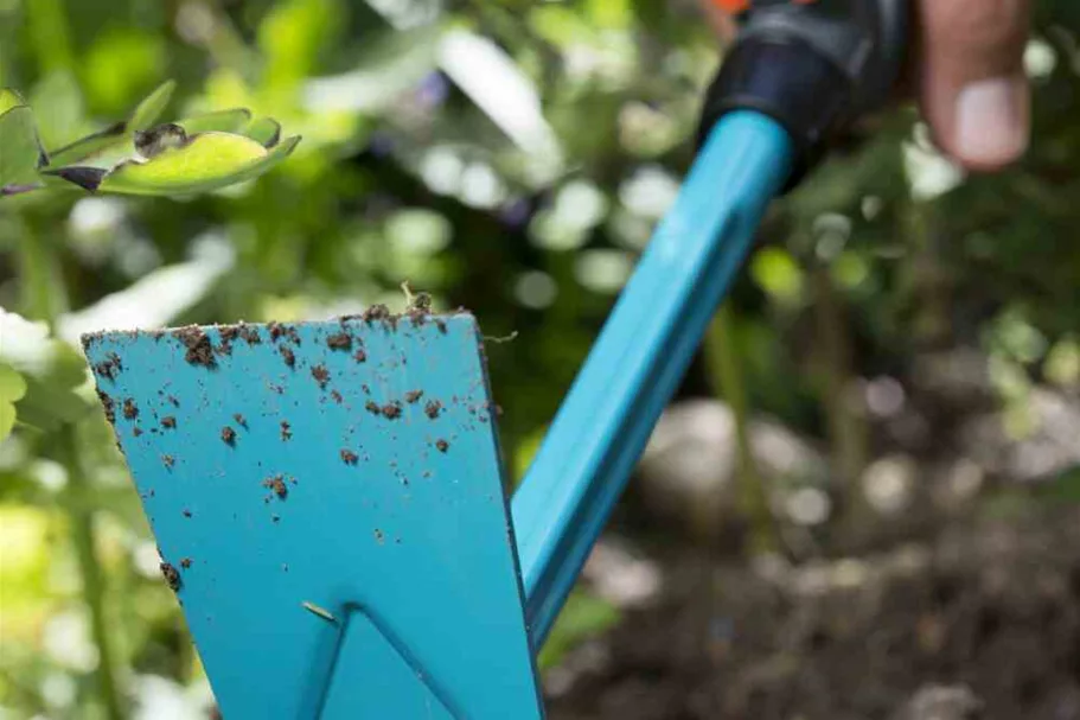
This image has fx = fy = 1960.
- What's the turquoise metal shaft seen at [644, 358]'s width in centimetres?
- 2.1 centimetres
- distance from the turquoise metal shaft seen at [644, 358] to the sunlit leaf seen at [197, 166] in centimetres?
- 13.0 centimetres
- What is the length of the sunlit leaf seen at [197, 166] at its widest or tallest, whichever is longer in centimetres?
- 4.2 centimetres
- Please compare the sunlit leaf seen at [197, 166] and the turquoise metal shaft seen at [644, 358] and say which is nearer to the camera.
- The sunlit leaf
